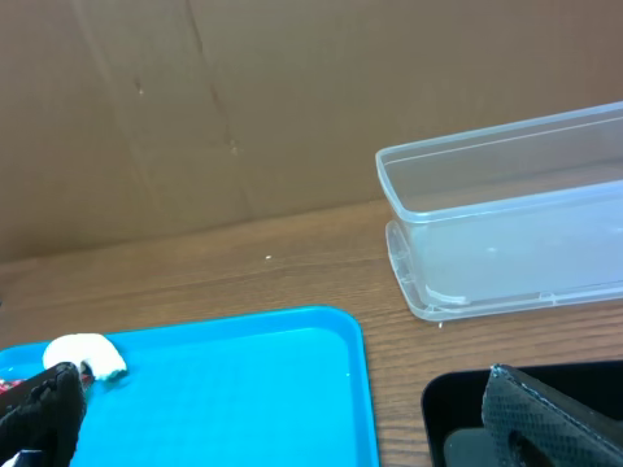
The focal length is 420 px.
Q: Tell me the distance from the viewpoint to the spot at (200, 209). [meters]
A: 0.647 meters, roughly.
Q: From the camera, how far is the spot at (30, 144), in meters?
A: Roughly 0.604 meters from the viewpoint.
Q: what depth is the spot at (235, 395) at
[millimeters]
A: Roughly 338 millimeters from the viewpoint.
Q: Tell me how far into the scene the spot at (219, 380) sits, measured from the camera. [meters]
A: That's 0.355 meters.
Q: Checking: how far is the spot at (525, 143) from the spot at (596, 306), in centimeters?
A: About 19.9 centimeters, straight-line.
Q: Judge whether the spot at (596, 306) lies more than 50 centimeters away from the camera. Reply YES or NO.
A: NO
